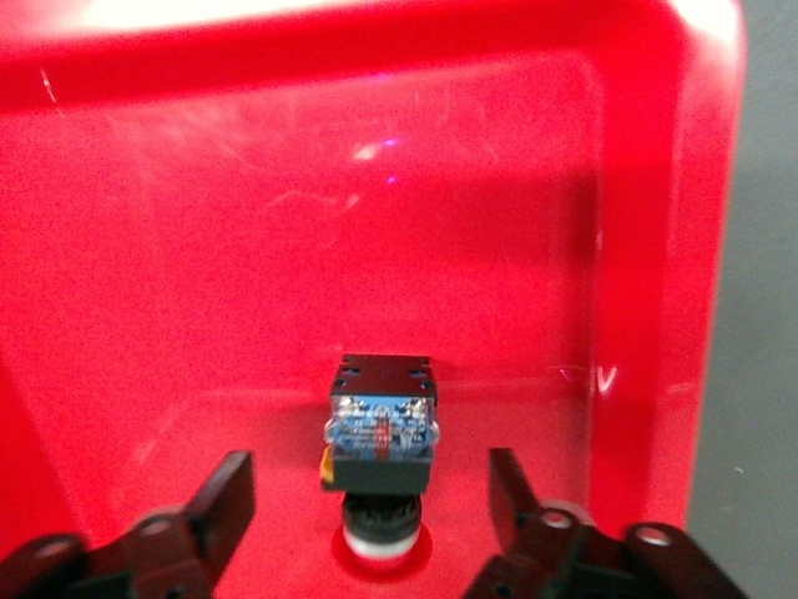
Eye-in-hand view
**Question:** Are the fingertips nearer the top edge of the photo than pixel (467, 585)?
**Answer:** yes

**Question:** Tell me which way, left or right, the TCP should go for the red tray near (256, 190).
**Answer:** left

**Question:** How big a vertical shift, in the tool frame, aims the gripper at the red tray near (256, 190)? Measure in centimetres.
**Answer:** up: 10.0 cm

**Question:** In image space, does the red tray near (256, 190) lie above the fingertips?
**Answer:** yes

